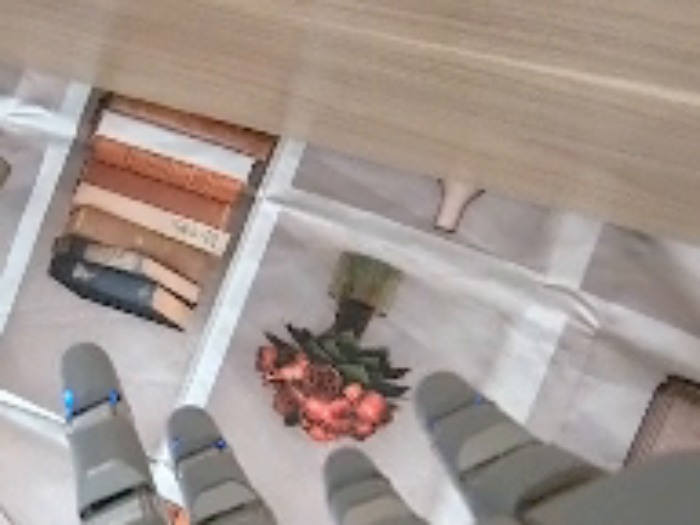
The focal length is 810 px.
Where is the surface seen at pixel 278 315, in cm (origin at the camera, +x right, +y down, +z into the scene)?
(-5.0, 3.3, 55.4)

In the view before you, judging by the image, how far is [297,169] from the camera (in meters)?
0.573

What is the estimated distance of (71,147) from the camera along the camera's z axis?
0.596 meters

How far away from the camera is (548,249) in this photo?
1.796 feet

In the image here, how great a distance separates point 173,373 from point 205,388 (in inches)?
1.01

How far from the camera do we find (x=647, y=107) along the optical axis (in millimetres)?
402

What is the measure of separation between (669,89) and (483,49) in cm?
7.2

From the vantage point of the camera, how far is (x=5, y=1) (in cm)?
48.8

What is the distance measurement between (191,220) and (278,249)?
6.6cm

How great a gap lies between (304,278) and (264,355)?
0.176ft

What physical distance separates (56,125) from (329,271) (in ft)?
0.771

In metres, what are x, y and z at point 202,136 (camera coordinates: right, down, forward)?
(-0.108, -0.082, 0.584)

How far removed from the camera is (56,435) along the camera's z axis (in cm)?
55.4

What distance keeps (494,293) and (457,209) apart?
0.054m

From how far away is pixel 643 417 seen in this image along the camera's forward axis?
524 millimetres

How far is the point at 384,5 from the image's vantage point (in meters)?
0.376

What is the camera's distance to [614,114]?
41.7 centimetres

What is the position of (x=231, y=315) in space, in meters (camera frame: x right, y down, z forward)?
(-0.083, 0.033, 0.557)
